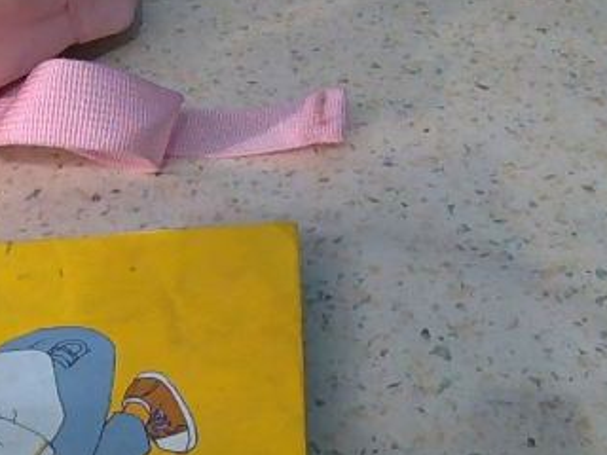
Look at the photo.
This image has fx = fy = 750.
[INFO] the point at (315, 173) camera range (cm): 24.1
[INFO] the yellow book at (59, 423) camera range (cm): 16.5
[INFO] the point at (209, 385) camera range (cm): 16.7
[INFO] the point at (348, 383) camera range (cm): 18.7
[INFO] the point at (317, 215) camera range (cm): 22.8
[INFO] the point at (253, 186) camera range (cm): 23.8
